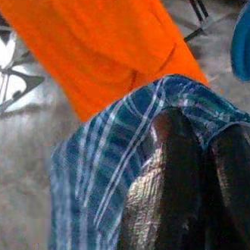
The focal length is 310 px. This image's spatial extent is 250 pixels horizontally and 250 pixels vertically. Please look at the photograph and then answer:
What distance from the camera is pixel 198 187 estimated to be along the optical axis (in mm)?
63

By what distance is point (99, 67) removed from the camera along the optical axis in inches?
29.51

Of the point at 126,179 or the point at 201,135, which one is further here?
the point at 126,179

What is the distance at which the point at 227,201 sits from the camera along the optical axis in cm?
5.9

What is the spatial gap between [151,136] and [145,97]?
0.048 metres

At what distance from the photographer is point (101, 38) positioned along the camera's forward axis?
2.234ft

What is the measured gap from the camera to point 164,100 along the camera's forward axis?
0.113m

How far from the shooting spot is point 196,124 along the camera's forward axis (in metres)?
0.085

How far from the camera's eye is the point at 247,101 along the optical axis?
3.130ft

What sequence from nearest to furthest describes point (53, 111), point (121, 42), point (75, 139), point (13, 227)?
point (75, 139), point (121, 42), point (13, 227), point (53, 111)

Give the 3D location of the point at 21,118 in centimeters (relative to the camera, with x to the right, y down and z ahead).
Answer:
(-43.6, -3.0, 140.0)

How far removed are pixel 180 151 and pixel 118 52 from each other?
0.646 m

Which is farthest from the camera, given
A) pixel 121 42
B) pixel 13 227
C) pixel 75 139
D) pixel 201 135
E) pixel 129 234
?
pixel 13 227

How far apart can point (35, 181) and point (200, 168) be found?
1136mm

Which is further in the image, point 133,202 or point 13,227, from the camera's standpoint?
point 13,227

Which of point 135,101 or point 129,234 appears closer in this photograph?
point 129,234

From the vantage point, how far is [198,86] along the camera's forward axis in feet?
0.349

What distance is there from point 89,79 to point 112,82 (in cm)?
6.4

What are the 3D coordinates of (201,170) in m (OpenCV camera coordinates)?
(0.017, 0.010, 0.069)

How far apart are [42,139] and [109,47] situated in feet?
2.224

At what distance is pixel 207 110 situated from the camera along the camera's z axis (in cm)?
9.1

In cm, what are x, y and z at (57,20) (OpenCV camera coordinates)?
(-14.8, -23.1, 69.7)

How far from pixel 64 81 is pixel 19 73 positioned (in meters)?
0.620
